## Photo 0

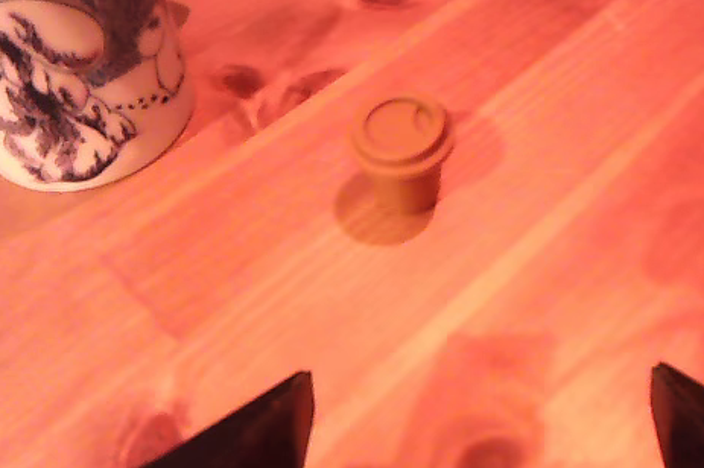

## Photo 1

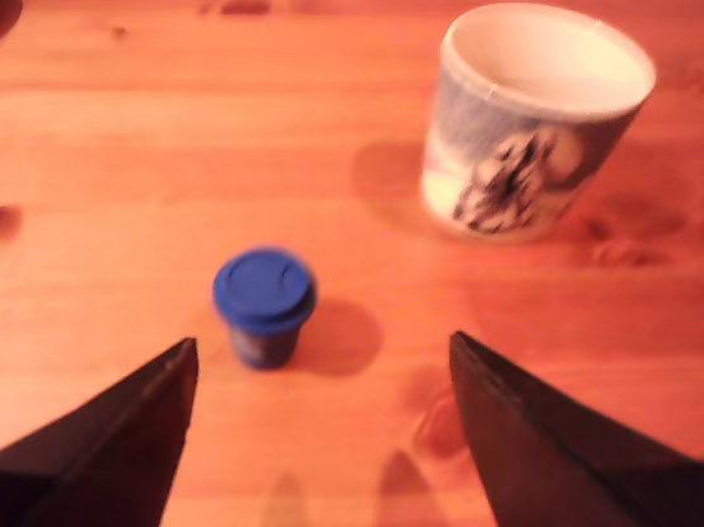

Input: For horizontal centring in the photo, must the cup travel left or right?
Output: left
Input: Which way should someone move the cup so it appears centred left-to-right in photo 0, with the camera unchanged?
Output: right
